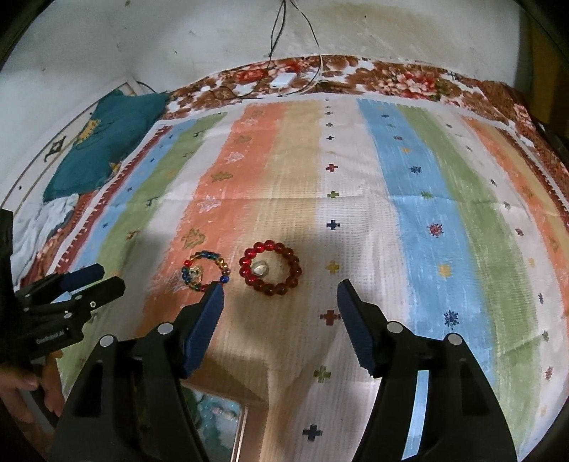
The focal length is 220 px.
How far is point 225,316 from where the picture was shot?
0.217 meters

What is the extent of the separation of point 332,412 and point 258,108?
2.159 feet

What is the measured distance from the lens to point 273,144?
0.415 meters

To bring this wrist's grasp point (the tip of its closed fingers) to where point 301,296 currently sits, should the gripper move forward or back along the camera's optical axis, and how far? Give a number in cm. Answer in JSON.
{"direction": "forward", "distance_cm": 9.1}

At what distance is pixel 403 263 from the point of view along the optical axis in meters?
0.218

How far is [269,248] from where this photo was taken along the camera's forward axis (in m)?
0.260

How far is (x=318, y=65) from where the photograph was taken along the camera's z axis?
2.169ft

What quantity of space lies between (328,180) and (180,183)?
0.902ft

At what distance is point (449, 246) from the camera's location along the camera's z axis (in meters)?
0.217

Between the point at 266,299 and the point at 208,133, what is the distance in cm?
46.8

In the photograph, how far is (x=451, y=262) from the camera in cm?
20.4

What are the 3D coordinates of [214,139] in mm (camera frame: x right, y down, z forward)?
(-166, -226, 476)

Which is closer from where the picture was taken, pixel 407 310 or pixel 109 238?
pixel 407 310

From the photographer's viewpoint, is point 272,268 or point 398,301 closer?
point 398,301

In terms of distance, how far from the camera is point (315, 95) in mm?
555

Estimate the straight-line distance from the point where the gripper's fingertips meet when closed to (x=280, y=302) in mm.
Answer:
97

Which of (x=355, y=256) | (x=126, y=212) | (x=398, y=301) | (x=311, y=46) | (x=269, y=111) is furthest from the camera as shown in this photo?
(x=311, y=46)

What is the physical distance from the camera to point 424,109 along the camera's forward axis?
455 millimetres

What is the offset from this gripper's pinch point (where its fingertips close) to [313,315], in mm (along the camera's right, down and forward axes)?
(28, 45, 75)

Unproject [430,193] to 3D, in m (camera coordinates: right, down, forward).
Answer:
(0.220, -0.059, 0.269)

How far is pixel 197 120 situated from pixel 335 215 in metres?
0.578

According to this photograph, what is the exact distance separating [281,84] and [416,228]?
681 mm

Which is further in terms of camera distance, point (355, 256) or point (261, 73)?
point (261, 73)

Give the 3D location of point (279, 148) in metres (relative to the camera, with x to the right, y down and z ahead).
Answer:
(-0.008, -0.164, 0.400)

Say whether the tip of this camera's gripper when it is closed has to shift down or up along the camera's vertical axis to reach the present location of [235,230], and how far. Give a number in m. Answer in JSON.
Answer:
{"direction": "up", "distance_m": 0.040}

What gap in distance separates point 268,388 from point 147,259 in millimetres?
247

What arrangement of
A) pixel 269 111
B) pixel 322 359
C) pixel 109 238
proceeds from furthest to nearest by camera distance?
pixel 269 111 → pixel 109 238 → pixel 322 359
